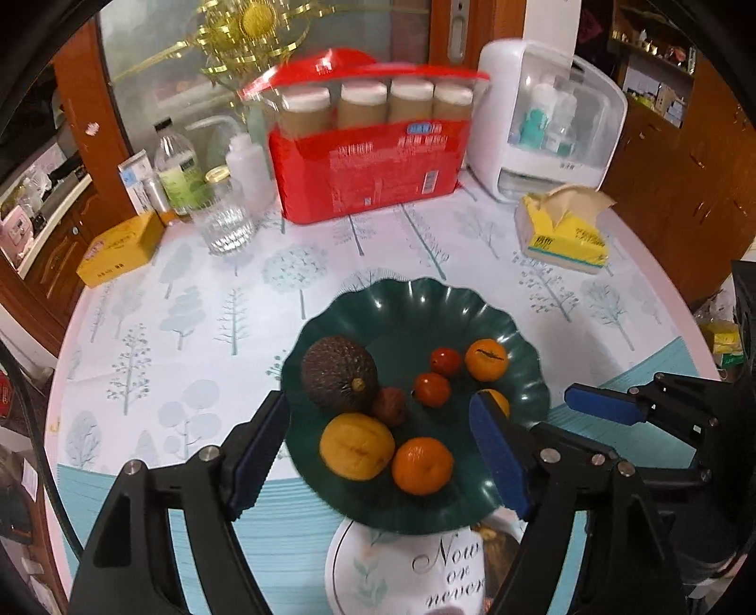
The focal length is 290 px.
Q1. Would the robot find the dark avocado-like fruit at pixel (x=339, y=374) narrow enough for its fingers, which open to 10 centimeters? Write 1 for yes and 0 for no.
A1. 1

Q2. To get to the dark green scalloped plate at pixel (x=400, y=321), what vertical direction in the photo does the yellow fruit at pixel (x=358, y=445) need to move in?
A2. Up.

Q3. To reach the yellow box at pixel (x=140, y=244), which vertical direction in the picture must the white plate at pixel (x=421, y=562) travel?
A3. Up.

Q4. Given that the yellow box at pixel (x=140, y=244) won't move, must the dark green scalloped plate at pixel (x=400, y=321) go left or right to reach it?
A4. Left.

